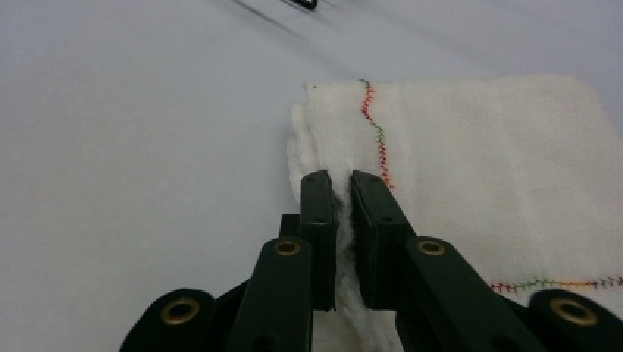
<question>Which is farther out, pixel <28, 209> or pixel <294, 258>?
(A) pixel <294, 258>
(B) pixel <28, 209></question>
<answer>B</answer>
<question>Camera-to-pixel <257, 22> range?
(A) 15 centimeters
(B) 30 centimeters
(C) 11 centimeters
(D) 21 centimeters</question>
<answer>D</answer>
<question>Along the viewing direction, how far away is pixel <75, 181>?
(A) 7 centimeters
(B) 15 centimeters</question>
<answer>B</answer>
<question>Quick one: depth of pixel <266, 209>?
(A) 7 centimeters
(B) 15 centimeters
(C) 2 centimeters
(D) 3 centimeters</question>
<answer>B</answer>
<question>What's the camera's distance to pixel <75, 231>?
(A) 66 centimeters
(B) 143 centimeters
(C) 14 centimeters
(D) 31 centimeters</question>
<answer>C</answer>
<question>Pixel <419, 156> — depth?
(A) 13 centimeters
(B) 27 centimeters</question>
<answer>A</answer>
